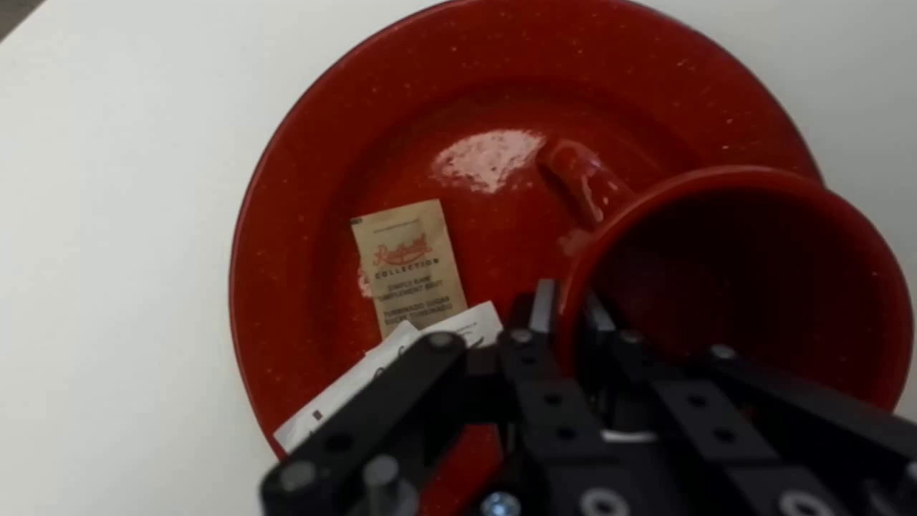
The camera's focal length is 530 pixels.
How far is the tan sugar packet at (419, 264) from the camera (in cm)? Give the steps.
Actual size: about 4.7 cm
Endpoints: (360, 280), (454, 256)
Size in pixels = sqrt((454 - 360)^2 + (280 - 256)^2) = 97 px
Distance from the camera = focal length * actual size / size in pixels = 530 * 4.7 / 97 = 25.7 cm
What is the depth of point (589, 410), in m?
0.096
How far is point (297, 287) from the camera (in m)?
0.245
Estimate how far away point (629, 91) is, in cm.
22.4
